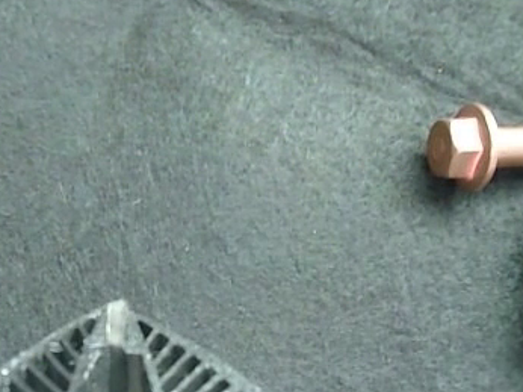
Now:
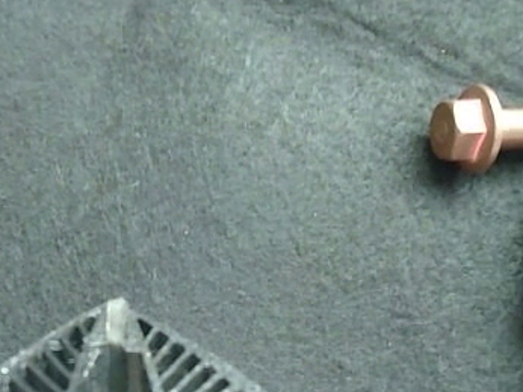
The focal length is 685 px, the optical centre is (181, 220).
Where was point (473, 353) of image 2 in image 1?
[472, 369]
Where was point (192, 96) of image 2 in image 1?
[193, 114]
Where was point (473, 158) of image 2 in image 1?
[470, 176]
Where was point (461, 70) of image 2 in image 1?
[458, 89]
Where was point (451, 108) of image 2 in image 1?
[448, 126]
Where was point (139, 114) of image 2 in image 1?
[141, 132]
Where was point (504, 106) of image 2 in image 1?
[500, 125]
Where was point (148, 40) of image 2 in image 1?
[150, 59]
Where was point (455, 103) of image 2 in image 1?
[452, 122]
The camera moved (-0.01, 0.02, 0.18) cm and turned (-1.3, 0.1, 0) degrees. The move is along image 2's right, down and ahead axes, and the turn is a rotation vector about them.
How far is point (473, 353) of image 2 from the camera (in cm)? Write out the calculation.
In image 1: (472, 369)
Lens distortion: small
Without the rotation = (472, 369) rotated by (1.3, -0.1, 0) degrees = (469, 353)
Shift in x = 469 - 473 = -4 px, too small to triangulate
Depth by eye ~ 15.0 cm
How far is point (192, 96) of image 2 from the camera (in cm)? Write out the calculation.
In image 1: (193, 114)
Lens distortion: small
Without the rotation = (193, 114) rotated by (1.3, -0.1, 0) degrees = (192, 98)
Shift in y = 98 - 96 = 2 px, too small to triangulate
Depth by eye ~ 16.5 cm
